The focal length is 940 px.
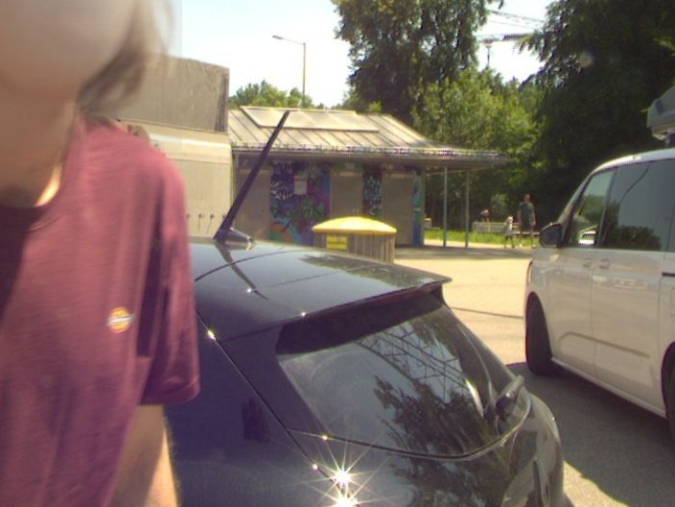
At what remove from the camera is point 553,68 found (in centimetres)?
5630

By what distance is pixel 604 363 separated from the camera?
7.13 meters

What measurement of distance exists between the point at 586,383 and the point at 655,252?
2.51 metres

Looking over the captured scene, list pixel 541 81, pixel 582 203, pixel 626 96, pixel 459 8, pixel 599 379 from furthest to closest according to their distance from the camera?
pixel 459 8 > pixel 541 81 > pixel 626 96 > pixel 582 203 > pixel 599 379

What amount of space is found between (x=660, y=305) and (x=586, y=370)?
154cm

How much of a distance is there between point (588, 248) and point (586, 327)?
2.30 ft

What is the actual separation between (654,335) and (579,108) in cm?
4720

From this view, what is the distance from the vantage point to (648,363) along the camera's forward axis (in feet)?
21.0

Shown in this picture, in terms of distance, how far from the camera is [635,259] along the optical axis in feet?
21.5

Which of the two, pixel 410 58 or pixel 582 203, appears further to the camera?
pixel 410 58

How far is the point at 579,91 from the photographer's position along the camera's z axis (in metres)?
51.9

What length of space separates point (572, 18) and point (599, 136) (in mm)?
6367

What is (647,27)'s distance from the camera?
5349cm

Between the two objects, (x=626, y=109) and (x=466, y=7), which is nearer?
(x=626, y=109)

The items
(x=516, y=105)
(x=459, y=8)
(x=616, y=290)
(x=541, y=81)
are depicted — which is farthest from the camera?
(x=516, y=105)

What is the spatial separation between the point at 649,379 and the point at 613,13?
4836cm

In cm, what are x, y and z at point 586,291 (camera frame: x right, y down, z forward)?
(186, 27, 744)

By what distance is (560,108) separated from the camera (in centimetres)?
5243

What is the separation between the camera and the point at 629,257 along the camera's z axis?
6.63 m

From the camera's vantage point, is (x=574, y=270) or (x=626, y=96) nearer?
(x=574, y=270)

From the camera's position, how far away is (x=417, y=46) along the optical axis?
63.8 metres

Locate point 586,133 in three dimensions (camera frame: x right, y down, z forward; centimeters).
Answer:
(1339, -636, 5298)

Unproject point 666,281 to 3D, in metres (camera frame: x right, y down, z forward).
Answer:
(2.00, 0.16, 6.07)
